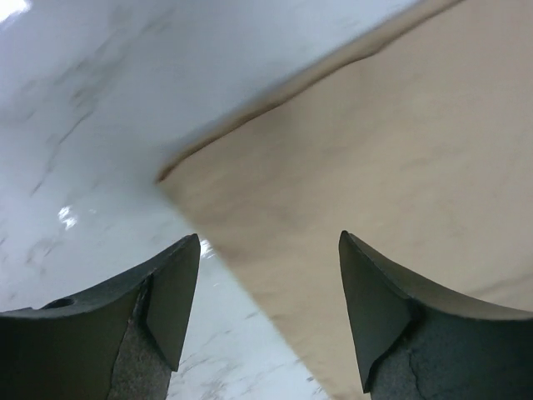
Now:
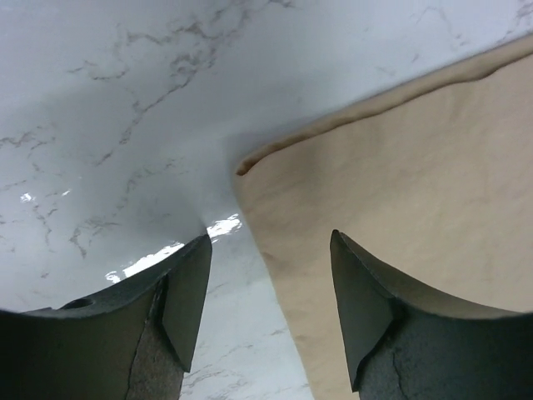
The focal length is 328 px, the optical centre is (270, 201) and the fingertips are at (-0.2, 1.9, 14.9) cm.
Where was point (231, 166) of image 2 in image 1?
[152, 176]
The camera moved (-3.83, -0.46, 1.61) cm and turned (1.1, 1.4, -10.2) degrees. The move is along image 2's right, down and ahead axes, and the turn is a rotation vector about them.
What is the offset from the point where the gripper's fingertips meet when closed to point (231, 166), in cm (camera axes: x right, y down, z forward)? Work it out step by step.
Same point in image 1: (152, 176)
Lens distortion: small
Corrected for the turn = (152, 176) rotated by (-1.1, -1.4, 10.2) degrees = (149, 161)
Shift in x = 149 - 231 = -82 px
Pixels from centre = 149 - 270 = -121 px
Depth = (focal length · move right - pixels from centre · move ahead) / shift = (328 · (-3.83) - (-121) · 1.61) / (-82) = (-1256.24 - (-194.81)) / (-82) = -1061.43 / (-82) = 12.9 cm
Right of the camera = (x - centre x) · depth / focal length = (231 - 270) · 12.9 / 328 = -1.5 cm
Down from the camera = (y - centre y) · depth / focal length = (166 - 201) · 12.9 / 328 = -1.4 cm
From the fingertips = (right, down, depth) - fingertips = (-1.5, -1.4, 12.9) - (-0.2, 1.9, 14.9) = (-1.3, -3.3, -2.0) cm
Between the fingers? no
